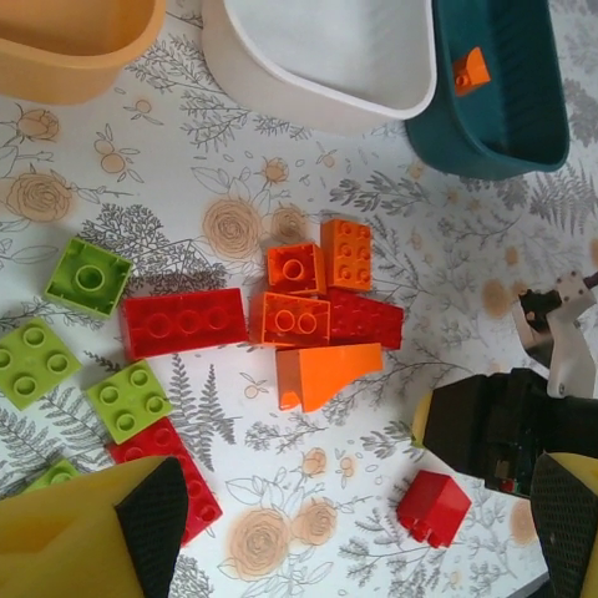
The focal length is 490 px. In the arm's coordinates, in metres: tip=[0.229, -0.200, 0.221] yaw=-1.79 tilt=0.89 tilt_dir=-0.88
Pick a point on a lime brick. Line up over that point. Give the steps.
Lime brick: at (28, 361)
Where the gripper would land: (132, 434)
Error right in the image ~ -0.048 m
Error up in the image ~ 0.034 m
Image right, in the arm's axes = (cos(yaw), sin(yaw)) = (cos(-1.79), sin(-1.79)) = (-0.217, -0.976)
Image up, in the arm's axes = (-sin(yaw), cos(yaw)) = (0.976, -0.217)
Move = error right * image right + error up * image up = -0.048 * (-0.217, -0.976) + 0.034 * (0.976, -0.217) = (0.044, 0.039) m
New position = tip + move = (0.229, -0.200) + (0.044, 0.039) = (0.273, -0.161) m
Length of the move = sqrt(0.044**2 + 0.039**2) = 0.059 m
Already lined up (within 0.02 m)? 0.059 >= 0.02, so no
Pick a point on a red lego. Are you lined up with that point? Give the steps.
Red lego: at (432, 510)
Where the gripper would land: (132, 434)
Error right in the image ~ 0.198 m
Error up in the image ~ -0.059 m
Image right, in the arm's axes = (cos(yaw), sin(yaw)) = (cos(-1.79), sin(-1.79)) = (-0.217, -0.976)
Image up, in the arm's axes = (-sin(yaw), cos(yaw)) = (0.976, -0.217)
Move = error right * image right + error up * image up = 0.198 * (-0.217, -0.976) + (-0.059) * (0.976, -0.217) = (-0.101, -0.180) m
New position = tip + move = (0.229, -0.200) + (-0.101, -0.180) = (0.128, -0.380) m
Length of the move = sqrt((-0.101)**2 + (-0.180)**2) = 0.206 m
Lined up (within 0.02 m)? 0.206 >= 0.02, so no
